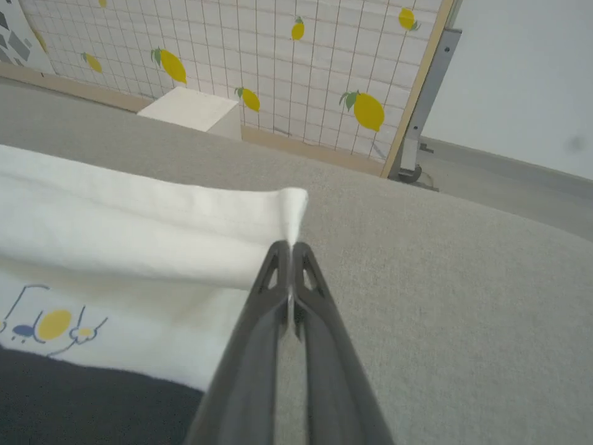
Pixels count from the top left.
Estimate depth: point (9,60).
around 102.6 centimeters
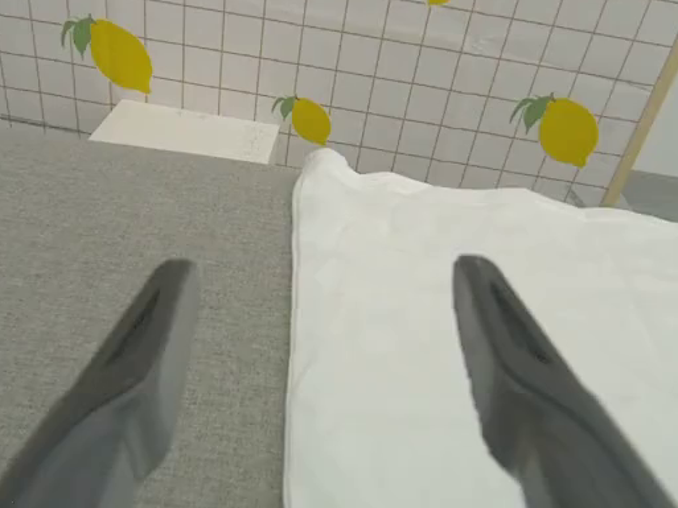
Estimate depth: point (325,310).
around 25.5 centimeters
